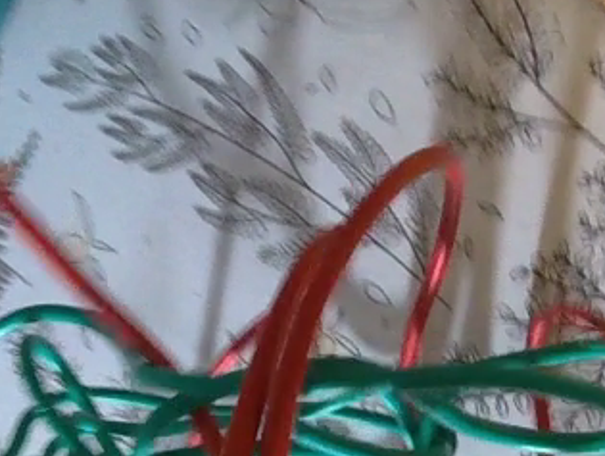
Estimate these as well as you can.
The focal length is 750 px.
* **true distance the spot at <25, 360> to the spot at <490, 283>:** 0.107 m
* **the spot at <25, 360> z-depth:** 0.172 m
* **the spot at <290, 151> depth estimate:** 0.157 m
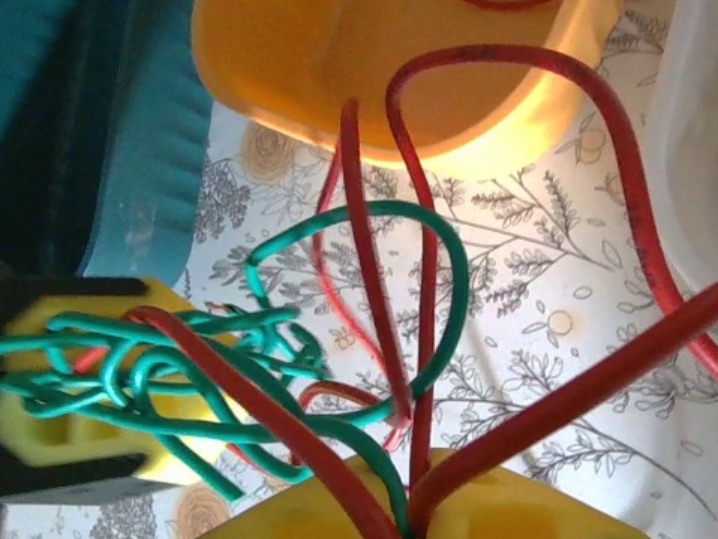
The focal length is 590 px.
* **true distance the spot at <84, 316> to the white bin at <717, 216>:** 0.190 m
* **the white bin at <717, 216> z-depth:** 0.182 m
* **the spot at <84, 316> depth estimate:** 0.149 m
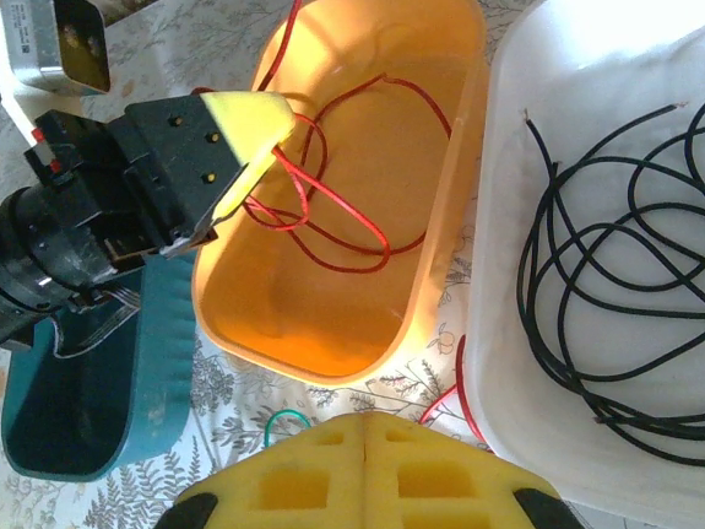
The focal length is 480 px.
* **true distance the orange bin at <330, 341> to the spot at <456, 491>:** 0.258 m
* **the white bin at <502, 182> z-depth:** 0.246 m
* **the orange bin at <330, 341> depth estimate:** 0.328 m
